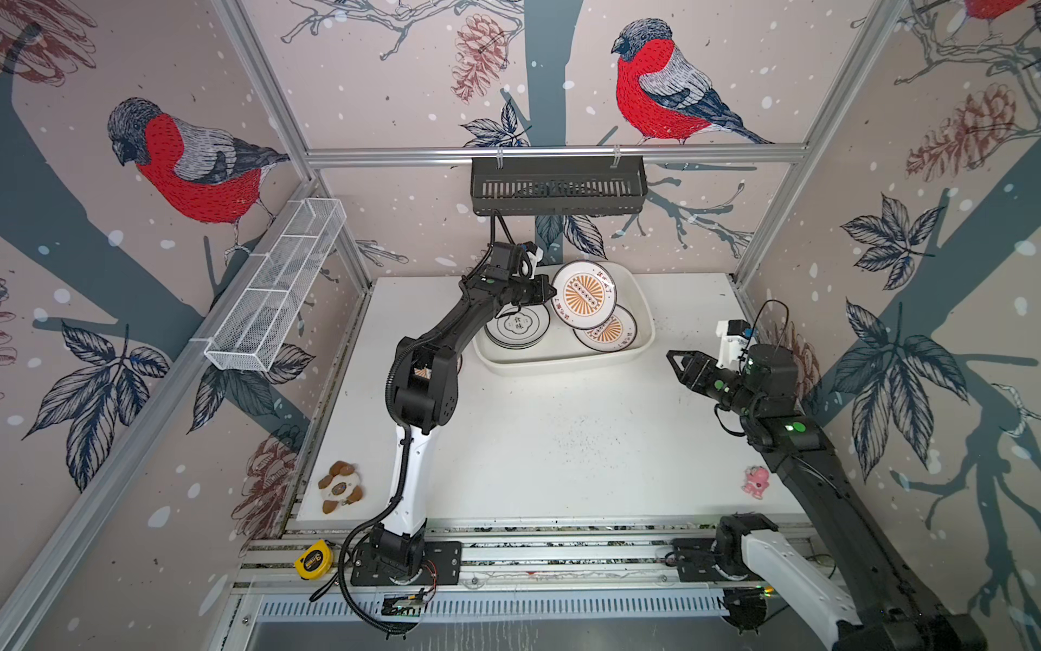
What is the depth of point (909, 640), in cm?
37.1
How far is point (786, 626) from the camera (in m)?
0.69
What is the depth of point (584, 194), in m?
1.08
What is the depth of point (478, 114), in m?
0.90
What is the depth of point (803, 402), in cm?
99.2
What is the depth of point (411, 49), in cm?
80.3
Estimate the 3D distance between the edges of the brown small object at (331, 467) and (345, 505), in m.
0.09
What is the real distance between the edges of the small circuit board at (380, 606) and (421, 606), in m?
0.08
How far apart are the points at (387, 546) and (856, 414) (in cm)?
94.7
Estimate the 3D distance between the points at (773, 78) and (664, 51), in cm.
24.5
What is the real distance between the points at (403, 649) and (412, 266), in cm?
92.7
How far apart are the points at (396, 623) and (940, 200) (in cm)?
115.3
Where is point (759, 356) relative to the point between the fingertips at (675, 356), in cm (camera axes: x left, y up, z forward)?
-5.5, 2.2, -19.5
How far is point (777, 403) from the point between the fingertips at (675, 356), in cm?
22.2
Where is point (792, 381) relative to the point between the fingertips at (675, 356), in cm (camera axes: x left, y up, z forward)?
-8.9, -1.2, -21.6
